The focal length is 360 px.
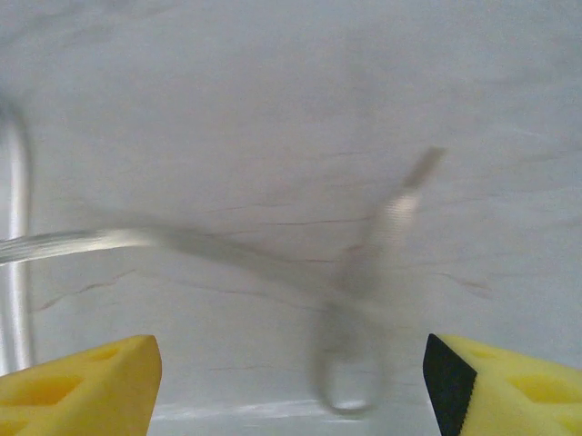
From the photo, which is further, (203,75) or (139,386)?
(203,75)

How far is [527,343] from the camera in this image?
0.136 meters

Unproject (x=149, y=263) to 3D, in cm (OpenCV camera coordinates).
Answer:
(-6.0, 2.0, 15.7)

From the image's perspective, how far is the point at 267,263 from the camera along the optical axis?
14.9 centimetres

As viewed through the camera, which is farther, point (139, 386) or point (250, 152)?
point (250, 152)

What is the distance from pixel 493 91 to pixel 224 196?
11.4 centimetres

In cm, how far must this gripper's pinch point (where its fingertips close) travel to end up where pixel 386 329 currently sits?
6.4

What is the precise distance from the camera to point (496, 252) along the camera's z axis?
13.6 cm

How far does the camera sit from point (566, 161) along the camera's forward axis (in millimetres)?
132

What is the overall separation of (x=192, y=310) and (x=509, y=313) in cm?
12.8

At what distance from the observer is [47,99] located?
6.37 inches

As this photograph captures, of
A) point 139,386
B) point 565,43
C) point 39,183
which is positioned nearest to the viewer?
point 139,386

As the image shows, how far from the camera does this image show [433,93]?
13.8cm

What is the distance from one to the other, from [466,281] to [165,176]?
5.13 inches

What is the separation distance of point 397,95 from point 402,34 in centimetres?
2.4

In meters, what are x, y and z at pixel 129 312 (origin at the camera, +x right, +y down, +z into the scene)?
(-0.070, 0.042, 0.159)

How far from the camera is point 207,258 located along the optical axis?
0.502 feet

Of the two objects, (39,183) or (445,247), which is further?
(39,183)

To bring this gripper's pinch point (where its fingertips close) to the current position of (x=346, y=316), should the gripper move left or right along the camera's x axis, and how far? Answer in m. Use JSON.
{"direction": "right", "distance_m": 0.023}

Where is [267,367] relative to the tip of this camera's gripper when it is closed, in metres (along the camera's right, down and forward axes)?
(-0.009, 0.028, 0.058)

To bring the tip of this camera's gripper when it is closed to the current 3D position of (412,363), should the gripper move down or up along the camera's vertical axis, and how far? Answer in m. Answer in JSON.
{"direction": "down", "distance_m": 0.023}

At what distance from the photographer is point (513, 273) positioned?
13.6 centimetres

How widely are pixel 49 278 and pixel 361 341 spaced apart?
0.143m

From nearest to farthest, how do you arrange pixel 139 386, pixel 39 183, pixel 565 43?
pixel 139 386 → pixel 565 43 → pixel 39 183

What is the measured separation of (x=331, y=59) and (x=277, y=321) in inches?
4.31

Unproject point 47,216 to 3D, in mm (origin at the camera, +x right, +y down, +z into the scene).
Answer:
(-110, -1, 163)

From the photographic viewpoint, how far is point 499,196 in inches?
5.34
